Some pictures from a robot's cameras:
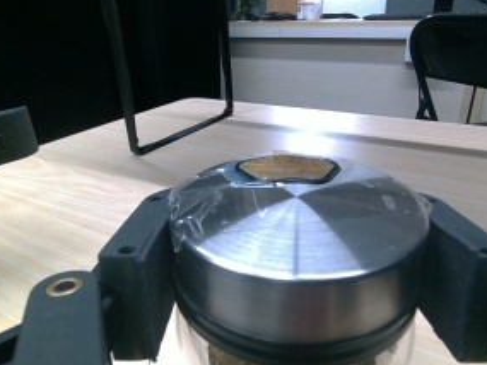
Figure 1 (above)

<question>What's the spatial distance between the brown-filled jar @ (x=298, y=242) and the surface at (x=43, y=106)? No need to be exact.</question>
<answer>1.5 meters.</answer>
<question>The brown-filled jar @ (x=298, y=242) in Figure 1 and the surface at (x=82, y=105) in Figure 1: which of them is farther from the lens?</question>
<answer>The surface at (x=82, y=105) in Figure 1.</answer>
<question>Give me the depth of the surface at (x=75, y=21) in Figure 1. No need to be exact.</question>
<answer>1.4 meters.</answer>
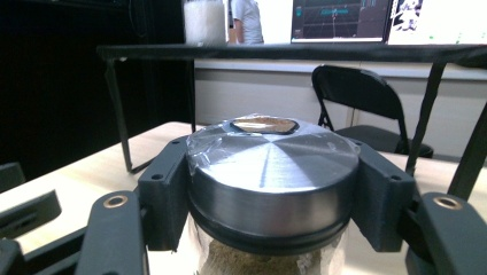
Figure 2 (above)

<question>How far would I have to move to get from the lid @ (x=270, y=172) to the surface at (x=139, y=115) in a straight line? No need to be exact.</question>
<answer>1.7 meters.</answer>
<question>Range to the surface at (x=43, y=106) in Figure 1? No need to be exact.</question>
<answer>1.3 meters.</answer>
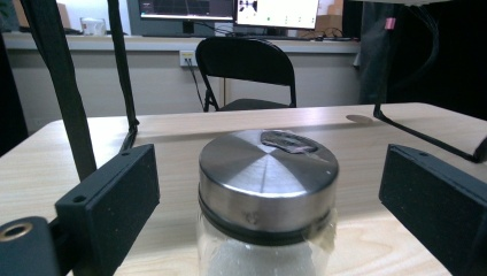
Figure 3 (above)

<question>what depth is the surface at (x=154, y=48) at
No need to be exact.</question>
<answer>1.3 meters.</answer>
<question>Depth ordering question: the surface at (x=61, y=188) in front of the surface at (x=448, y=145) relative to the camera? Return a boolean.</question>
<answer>True</answer>
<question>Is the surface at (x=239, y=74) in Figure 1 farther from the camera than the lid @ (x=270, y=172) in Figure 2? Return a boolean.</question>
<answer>True</answer>
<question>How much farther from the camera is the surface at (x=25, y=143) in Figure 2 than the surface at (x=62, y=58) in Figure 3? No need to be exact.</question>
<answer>1.0 meters.</answer>
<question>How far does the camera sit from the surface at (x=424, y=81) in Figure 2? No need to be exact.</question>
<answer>1.3 meters.</answer>
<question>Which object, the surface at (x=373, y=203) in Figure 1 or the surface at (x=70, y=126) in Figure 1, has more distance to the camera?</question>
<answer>The surface at (x=70, y=126) in Figure 1.</answer>
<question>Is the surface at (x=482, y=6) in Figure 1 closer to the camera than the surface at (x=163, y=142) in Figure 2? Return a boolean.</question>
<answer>False</answer>
